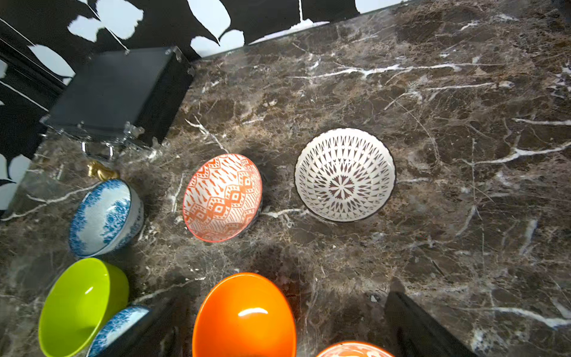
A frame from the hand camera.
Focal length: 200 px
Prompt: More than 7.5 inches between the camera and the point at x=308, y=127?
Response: Yes

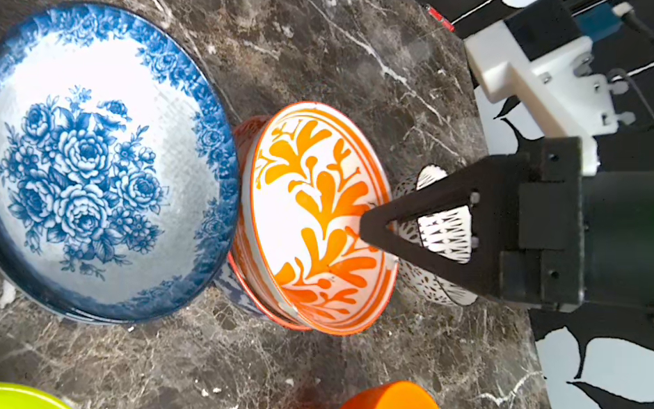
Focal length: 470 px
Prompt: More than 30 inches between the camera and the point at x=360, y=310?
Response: No

